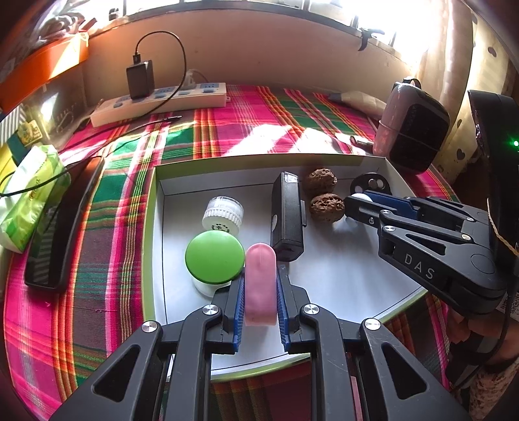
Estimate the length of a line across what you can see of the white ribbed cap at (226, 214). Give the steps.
Physical span ≈ 2.6 cm
Endpoints: (205, 211), (242, 218)
Span in pixels = √((242 − 205)² + (218 − 211)²) = 38 px
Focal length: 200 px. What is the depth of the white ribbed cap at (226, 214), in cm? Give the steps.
Depth = focal length × physical span / span in pixels = 200 × 2.6 / 38 = 13.7 cm
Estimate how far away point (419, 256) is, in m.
0.072
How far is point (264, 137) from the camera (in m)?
0.237
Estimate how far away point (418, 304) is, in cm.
12.9
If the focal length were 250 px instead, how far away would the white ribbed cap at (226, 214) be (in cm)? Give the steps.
Depth = focal length × physical span / span in pixels = 250 × 2.6 / 38 = 17.1 cm
